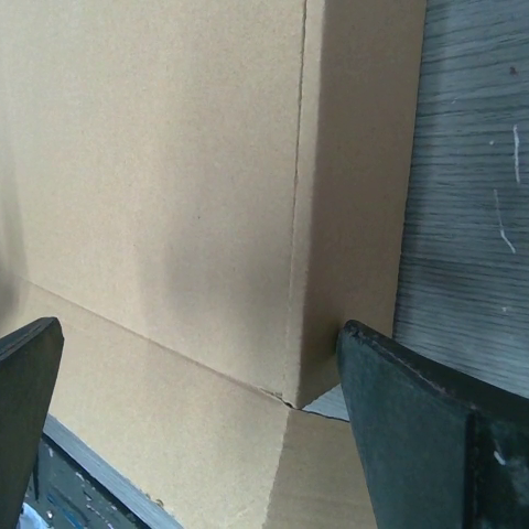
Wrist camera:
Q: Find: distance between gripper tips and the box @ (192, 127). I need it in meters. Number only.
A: 0.063
